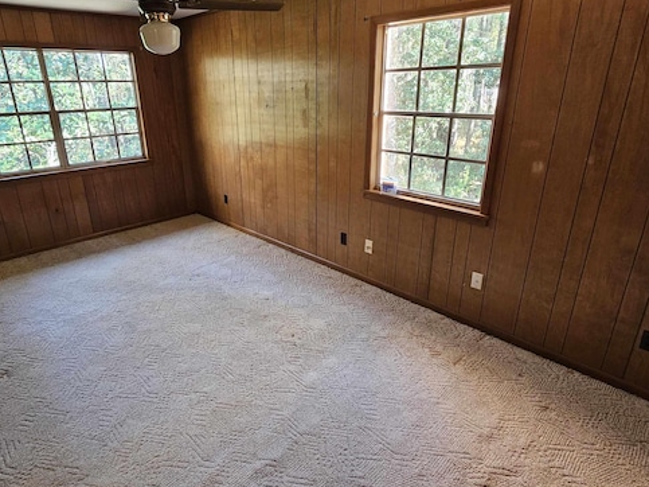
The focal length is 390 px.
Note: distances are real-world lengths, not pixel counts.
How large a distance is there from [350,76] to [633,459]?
2673mm

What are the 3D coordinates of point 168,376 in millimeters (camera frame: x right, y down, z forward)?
(-910, 767, 2201)

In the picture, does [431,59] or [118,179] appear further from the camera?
[118,179]

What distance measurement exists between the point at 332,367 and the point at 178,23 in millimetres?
4150

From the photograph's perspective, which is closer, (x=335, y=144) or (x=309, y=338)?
(x=309, y=338)

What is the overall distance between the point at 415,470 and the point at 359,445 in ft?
0.84

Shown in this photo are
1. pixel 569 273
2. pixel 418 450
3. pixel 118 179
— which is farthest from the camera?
pixel 118 179

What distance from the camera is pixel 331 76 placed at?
9.72ft

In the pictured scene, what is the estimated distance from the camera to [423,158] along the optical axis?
2.69 metres

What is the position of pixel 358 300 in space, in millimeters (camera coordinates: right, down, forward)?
(249, 440, 3026)

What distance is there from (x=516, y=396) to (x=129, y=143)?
14.4ft

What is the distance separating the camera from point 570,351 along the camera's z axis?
2330 mm

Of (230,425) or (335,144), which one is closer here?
(230,425)

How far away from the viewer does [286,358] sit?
2374mm

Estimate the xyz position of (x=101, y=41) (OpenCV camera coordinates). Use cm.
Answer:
(-231, -209, 380)

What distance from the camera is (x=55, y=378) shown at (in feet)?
7.05

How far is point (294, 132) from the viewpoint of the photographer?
3.40 metres

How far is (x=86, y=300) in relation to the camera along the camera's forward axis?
295cm

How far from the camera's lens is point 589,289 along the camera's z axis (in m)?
2.18

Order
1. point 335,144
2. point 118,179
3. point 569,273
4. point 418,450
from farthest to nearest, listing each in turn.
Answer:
point 118,179 → point 335,144 → point 569,273 → point 418,450

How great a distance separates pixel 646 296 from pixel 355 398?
1528 millimetres

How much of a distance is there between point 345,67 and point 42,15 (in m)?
2.95

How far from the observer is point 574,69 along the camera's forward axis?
1965 millimetres
